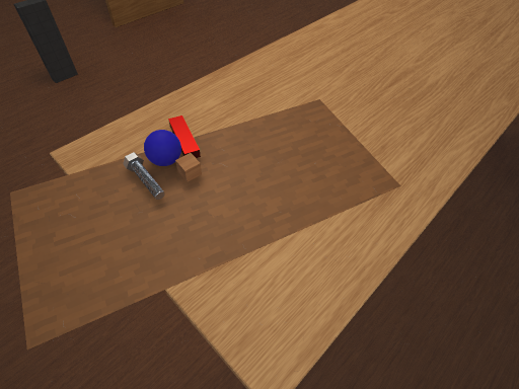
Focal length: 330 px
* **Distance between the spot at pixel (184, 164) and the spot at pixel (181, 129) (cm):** 11.0
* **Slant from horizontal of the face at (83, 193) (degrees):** 0
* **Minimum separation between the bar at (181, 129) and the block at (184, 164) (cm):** 1.2
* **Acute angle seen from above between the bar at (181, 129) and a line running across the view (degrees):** 64
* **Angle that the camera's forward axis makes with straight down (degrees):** 36
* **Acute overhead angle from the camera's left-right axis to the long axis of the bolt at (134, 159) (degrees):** 50
